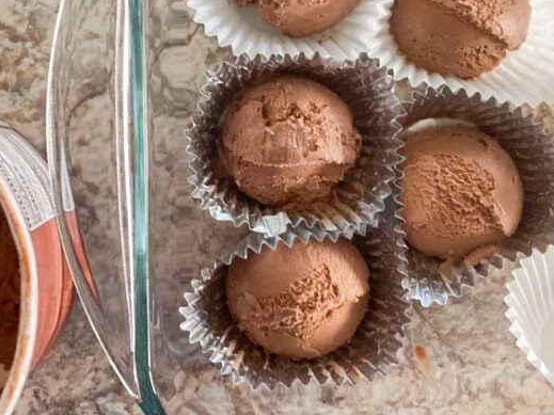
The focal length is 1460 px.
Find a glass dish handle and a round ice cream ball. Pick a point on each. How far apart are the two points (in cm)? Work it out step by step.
Glass dish handle: pixel (94, 128), depth ≈ 49.6 cm
Round ice cream ball: pixel (300, 297), depth ≈ 45.9 cm
Offset across the image ≈ 8.5 cm
Depth offset = 49.6 − 45.9 = 3.7 cm
Straight-line distance = √(offset across the image² + depth offset²) = √(8.5² + 3.7²) = 9.3 cm
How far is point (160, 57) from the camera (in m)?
0.49
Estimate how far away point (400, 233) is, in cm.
47.9
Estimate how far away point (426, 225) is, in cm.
47.6
